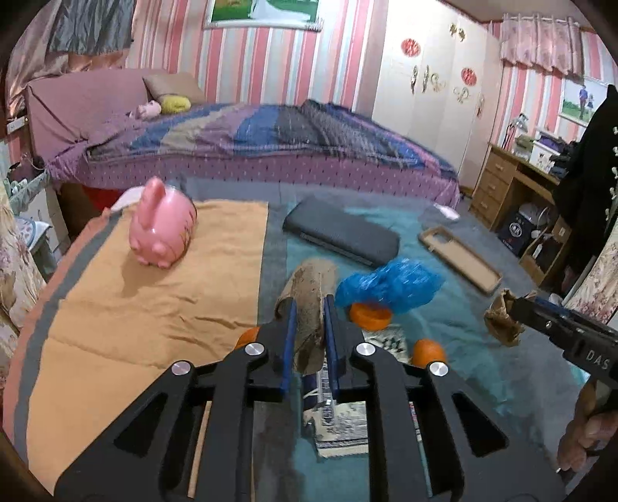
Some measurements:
which one closer to camera, the crumpled blue plastic bag located at (390, 285) or the bed located at (270, 146)?
=> the crumpled blue plastic bag
How far away does the orange cap located at (369, 314) sit from the point where this was shot? Report lengths in millimeters.
=> approximately 205 mm
which of the spot at (360, 295) and the dark case located at (342, 229) does the camera see from farther away
=> the dark case located at (342, 229)
what is distance of the pink piggy bank located at (162, 228) to the camera
Report lengths in millimeters.
=> approximately 209 mm
Estimate how far from the lens the brown cardboard tube located at (309, 309) is. Report lengths in millimeters.
=> approximately 109 mm
How far does the orange cloth located at (135, 309) lie from the point of view of this shot? Report lengths in millimeters.
=> approximately 179 mm
